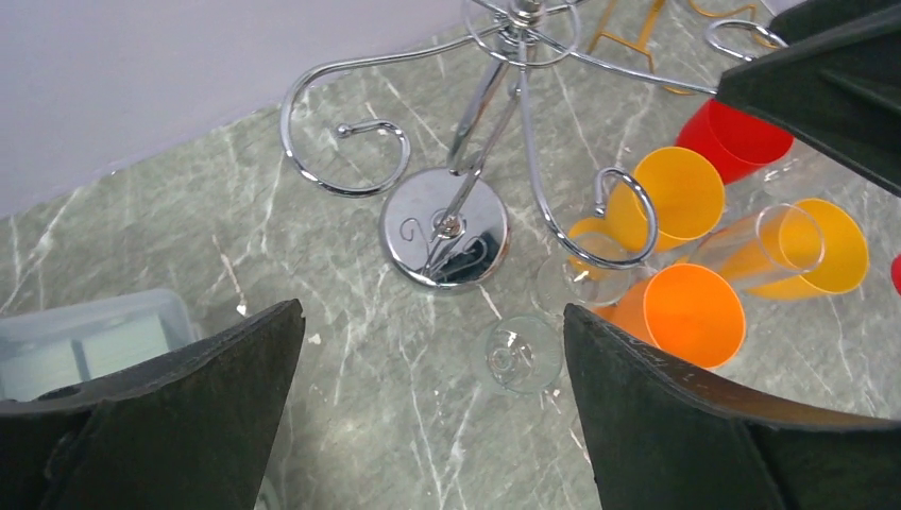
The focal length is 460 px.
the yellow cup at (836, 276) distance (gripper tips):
415 millimetres
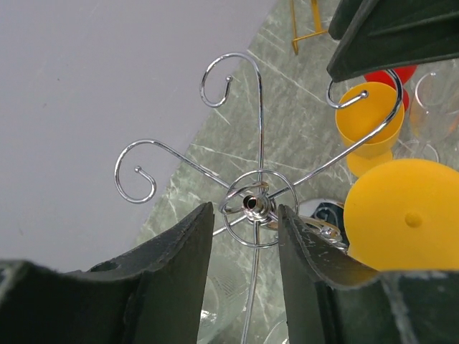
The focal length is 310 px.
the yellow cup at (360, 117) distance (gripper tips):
347 millimetres
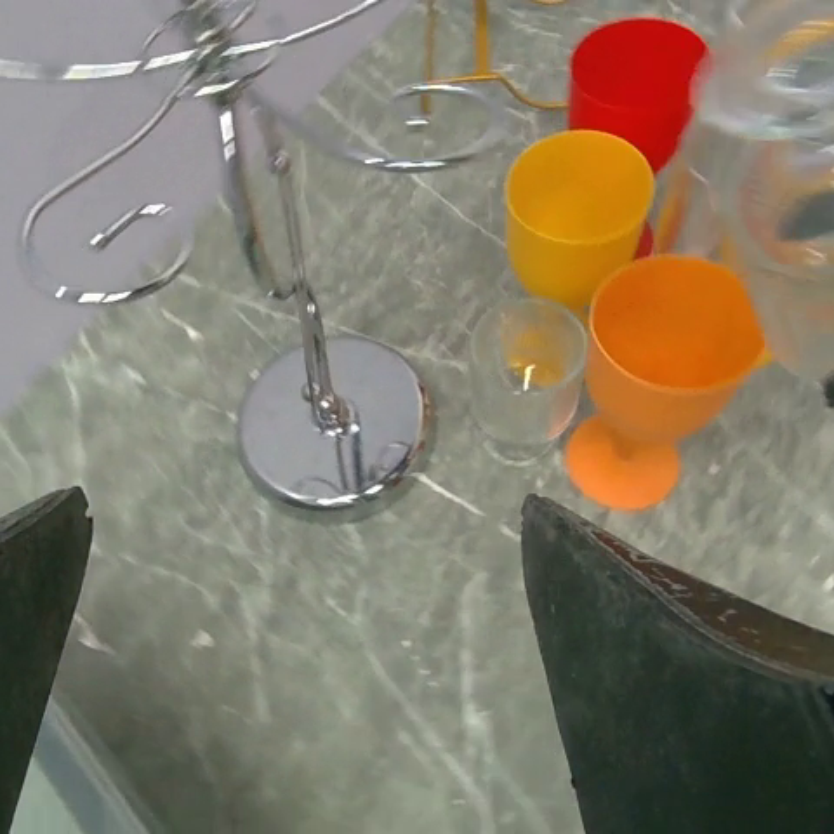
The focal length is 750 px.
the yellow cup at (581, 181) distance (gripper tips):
391 millimetres
